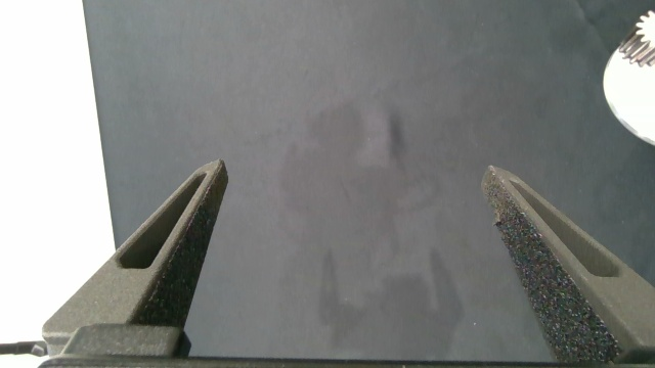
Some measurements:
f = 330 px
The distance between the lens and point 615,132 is 32 cm.
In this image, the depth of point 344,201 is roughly 35 cm.
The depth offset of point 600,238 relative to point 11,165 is -14 cm.
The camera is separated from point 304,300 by 34 cm.
